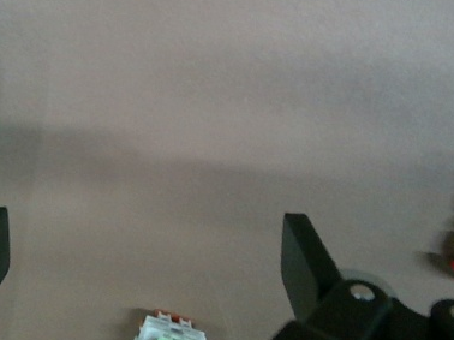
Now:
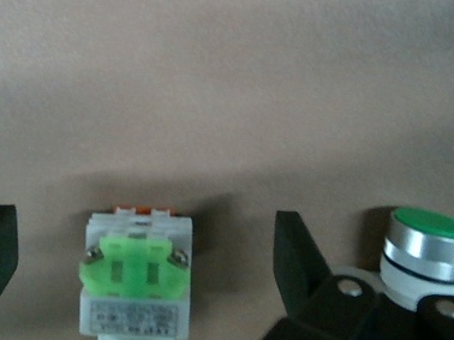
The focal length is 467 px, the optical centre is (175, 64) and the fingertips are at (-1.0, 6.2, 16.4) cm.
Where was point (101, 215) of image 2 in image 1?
[151, 318]
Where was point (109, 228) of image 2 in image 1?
[159, 332]
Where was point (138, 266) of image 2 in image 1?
out of view
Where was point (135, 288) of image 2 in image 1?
out of view
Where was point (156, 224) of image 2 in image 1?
[185, 333]
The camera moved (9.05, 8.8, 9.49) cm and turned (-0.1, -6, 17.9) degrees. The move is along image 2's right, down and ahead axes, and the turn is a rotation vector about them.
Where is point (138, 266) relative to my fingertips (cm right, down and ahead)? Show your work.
Match in image 1: out of view, so can't triangulate
Depth ≈ 15.0 cm
Right of the camera = (x − centre x) × depth / focal length = (138 − 175) × 15.0 / 467 = -1.2 cm
Down from the camera = (y − centre y) × depth / focal length = (266 − 64) × 15.0 / 467 = 6.5 cm
Offset = (right, down, depth) − fingertips = (-1.2, 6.5, 15.0) − (-1.0, 6.2, 16.4) = (-0.2, 0.3, -1.4) cm
Between the fingers? yes
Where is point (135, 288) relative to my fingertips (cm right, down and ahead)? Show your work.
Match in image 1: out of view, so can't triangulate
Depth ≈ 15.0 cm
Right of the camera = (x − centre x) × depth / focal length = (135 − 175) × 15.0 / 467 = -1.3 cm
Down from the camera = (y − centre y) × depth / focal length = (288 − 64) × 15.0 / 467 = 7.2 cm
Offset = (right, down, depth) − fingertips = (-1.3, 7.2, 15.0) − (-1.0, 6.2, 16.4) = (-0.3, 1.0, -1.4) cm
Between the fingers? yes
